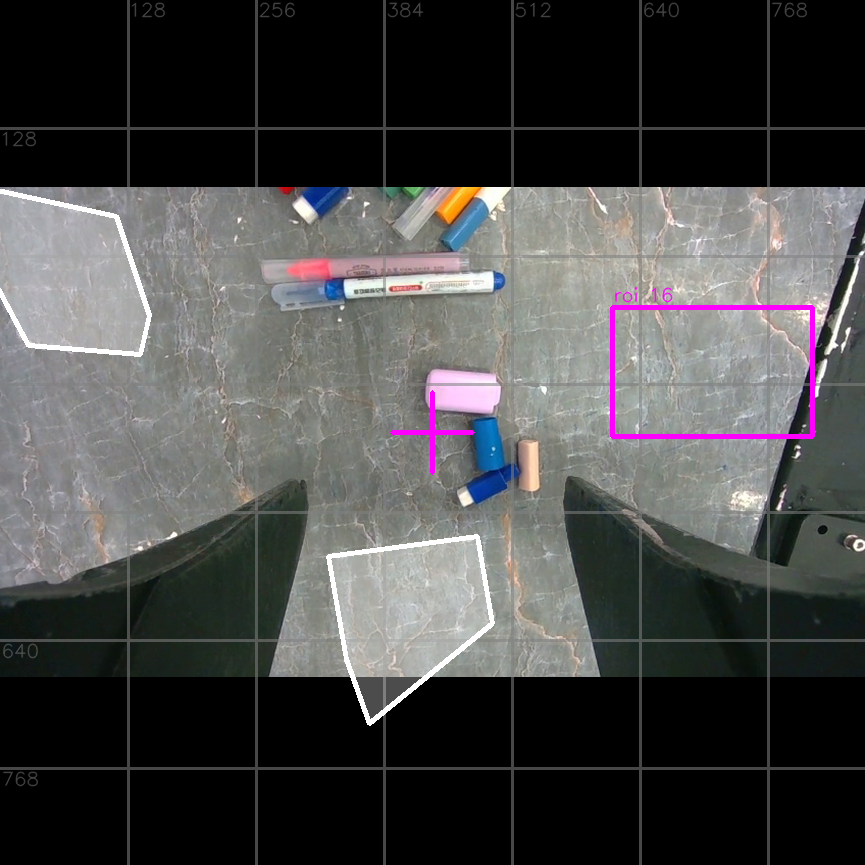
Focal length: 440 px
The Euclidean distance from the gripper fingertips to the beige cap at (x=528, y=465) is thirteen centimetres.
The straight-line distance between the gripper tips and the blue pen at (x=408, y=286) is fourteen centimetres.
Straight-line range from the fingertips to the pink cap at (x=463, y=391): eleven centimetres.
